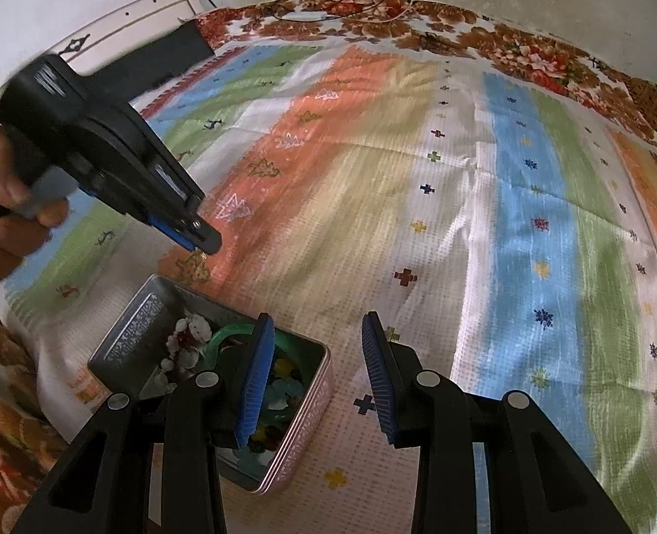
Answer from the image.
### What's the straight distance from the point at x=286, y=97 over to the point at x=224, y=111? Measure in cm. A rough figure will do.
roughly 11 cm

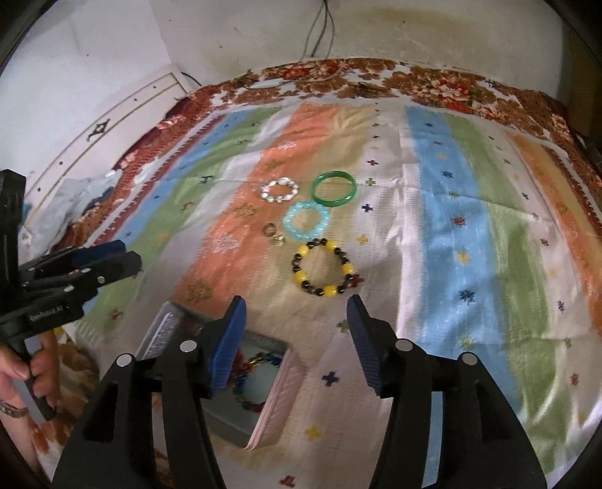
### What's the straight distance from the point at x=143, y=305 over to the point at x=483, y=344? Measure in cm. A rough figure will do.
roughly 44 cm

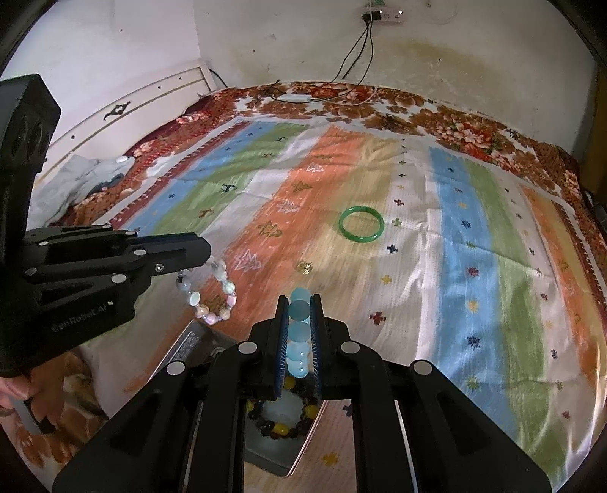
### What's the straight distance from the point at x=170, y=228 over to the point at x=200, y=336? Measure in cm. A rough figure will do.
roughly 26 cm

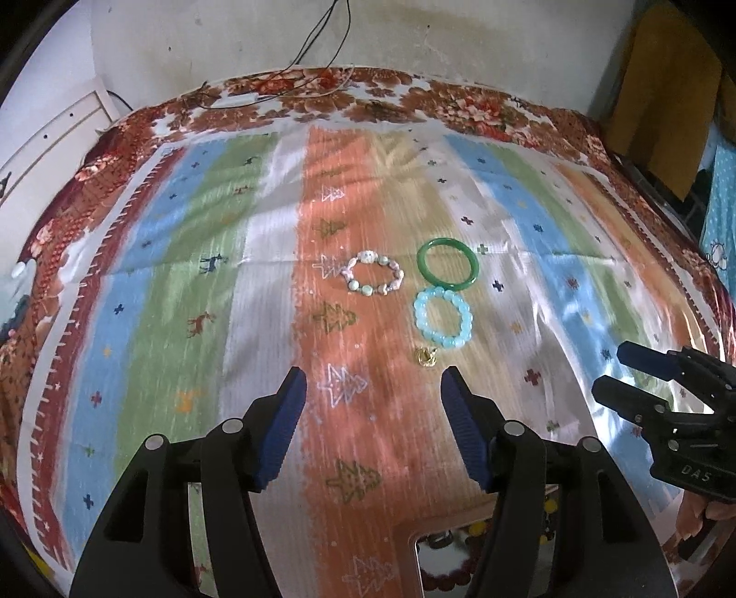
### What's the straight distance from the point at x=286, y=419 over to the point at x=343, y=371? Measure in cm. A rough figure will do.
roughly 15 cm

